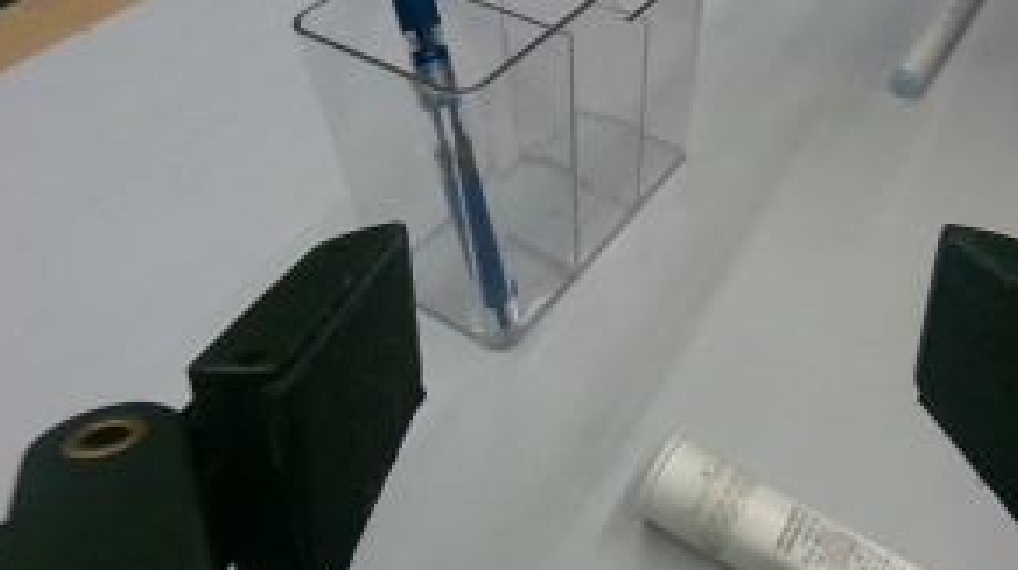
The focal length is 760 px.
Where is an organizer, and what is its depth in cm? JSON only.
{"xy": [585, 47], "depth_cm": 20.9}
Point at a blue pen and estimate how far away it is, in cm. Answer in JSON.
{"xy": [484, 243], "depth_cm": 21.8}
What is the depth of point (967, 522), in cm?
21.7
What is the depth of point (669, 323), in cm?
26.3
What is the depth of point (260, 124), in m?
0.33
